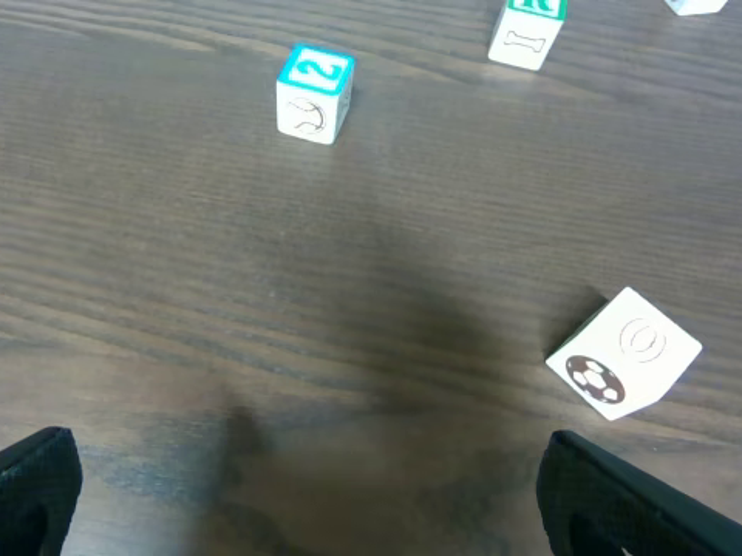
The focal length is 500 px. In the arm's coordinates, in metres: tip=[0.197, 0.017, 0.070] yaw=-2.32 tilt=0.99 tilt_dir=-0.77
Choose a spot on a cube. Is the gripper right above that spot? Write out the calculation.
Cube: pixel (317, 74)
Going straight down, the gripper lands at: (294, 505)
Gap right in the image ≈ 0.006 m
Gap up in the image ≈ 0.174 m
Image right, in the arm's axes = (cos(yaw), sin(yaw)) = (cos(-2.32), sin(-2.32)) = (-0.681, -0.732)
Image up, in the arm's axes = (-sin(yaw), cos(yaw)) = (0.732, -0.681)
Move = gap right × image right + gap up × image up = 0.006 × (-0.681, -0.732) + 0.174 × (0.732, -0.681) = (0.123, -0.123) m
New position = tip + move = (0.197, 0.017) + (0.123, -0.123) = (0.320, -0.106) m
Distance to move = √(0.123² + (-0.123)²) = 0.174 m
Lined up (within 0.02 m)? 0.174 ≥ 0.02, so no
